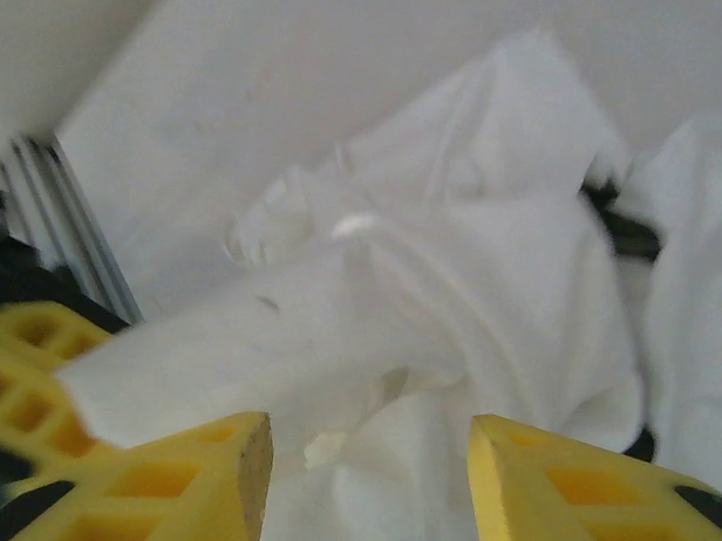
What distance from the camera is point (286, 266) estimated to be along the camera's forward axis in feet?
0.459

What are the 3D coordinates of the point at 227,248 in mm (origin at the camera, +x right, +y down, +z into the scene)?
(-104, -17, 362)

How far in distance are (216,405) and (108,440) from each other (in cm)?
2.6

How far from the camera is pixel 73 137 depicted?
50.3 cm

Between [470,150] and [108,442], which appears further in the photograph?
[470,150]

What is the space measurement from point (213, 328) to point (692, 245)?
170 millimetres

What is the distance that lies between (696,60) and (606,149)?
0.064 m

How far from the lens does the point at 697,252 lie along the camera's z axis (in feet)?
0.561

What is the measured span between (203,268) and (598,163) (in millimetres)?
289

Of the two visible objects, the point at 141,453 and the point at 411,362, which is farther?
the point at 411,362

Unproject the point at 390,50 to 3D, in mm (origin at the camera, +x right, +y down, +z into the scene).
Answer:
(22, -160, 334)

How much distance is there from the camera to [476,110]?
0.963 feet

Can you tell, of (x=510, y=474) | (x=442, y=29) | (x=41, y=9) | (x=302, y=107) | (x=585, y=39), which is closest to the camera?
(x=510, y=474)

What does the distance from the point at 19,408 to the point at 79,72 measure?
0.550 metres

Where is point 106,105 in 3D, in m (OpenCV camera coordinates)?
(-0.271, -0.175, 0.487)

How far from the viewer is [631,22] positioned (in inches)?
10.34

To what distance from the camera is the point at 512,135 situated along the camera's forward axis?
279 mm

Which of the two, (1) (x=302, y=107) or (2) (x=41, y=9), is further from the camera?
(2) (x=41, y=9)

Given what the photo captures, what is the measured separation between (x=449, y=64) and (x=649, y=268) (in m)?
0.204

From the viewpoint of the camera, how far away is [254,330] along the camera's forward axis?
0.126 metres

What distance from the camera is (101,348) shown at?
12.5 cm

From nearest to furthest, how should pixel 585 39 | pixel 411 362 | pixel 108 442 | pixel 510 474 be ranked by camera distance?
pixel 510 474 < pixel 108 442 < pixel 411 362 < pixel 585 39

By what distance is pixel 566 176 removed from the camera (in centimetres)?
26.0
